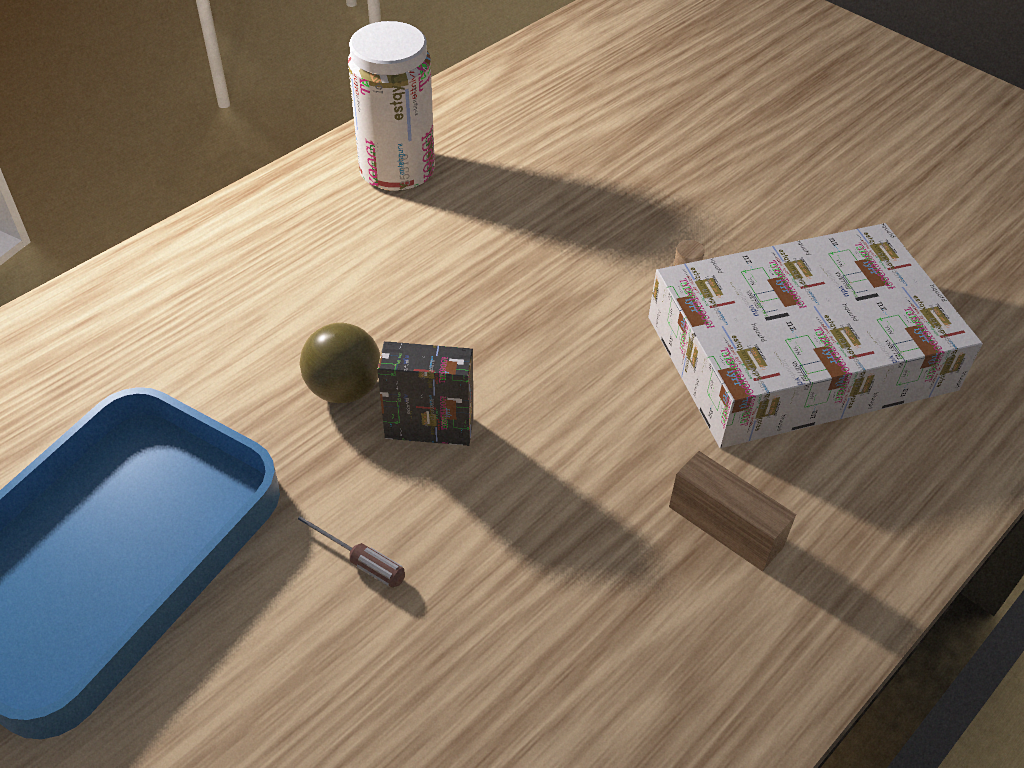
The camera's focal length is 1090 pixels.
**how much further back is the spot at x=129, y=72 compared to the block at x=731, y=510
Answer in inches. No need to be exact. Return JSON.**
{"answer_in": 75}

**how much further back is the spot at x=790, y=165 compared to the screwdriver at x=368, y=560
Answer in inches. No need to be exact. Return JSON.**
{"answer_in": 14}

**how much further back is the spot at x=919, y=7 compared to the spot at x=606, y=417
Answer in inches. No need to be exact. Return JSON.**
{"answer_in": 14}

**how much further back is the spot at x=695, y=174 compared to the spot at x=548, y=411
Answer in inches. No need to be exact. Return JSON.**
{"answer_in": 8}

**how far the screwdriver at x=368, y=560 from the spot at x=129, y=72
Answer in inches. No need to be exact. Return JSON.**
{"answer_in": 89}

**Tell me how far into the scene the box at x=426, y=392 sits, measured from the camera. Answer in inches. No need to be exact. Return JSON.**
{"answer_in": 33}

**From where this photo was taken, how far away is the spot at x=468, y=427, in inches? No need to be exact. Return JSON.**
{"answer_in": 34}

